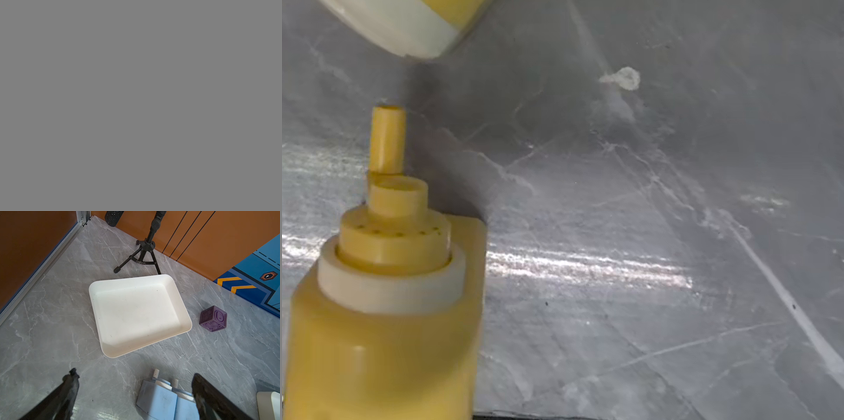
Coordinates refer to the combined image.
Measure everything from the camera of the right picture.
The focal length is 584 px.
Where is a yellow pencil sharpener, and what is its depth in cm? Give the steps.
Pixel: (376, 400)
Opposite edges: (287, 339), (477, 355)
Apparent span = √((477 - 287)² + (355 - 339)²) = 191 px
Real span ≈ 4.3 cm
Distance from the camera = focal length × real span / apparent span = 584 × 4.3 / 191 = 13.1 cm
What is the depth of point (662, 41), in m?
0.20
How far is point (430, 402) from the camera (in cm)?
13.0
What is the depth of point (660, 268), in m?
0.21
